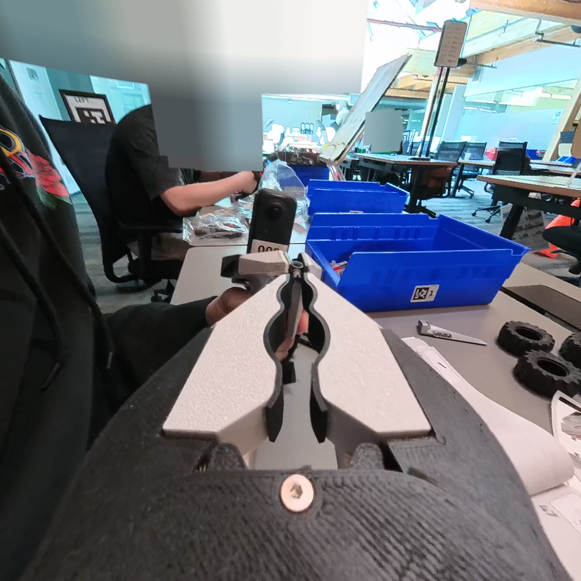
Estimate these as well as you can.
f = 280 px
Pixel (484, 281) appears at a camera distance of 16.6 inches.
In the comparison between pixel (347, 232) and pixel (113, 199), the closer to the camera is pixel (347, 232).
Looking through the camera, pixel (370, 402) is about 2.7 inches away.
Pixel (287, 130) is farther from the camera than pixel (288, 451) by 188.8 inches.
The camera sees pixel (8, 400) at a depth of 6.7 inches.
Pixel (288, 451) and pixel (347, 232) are 17.1 inches apart.
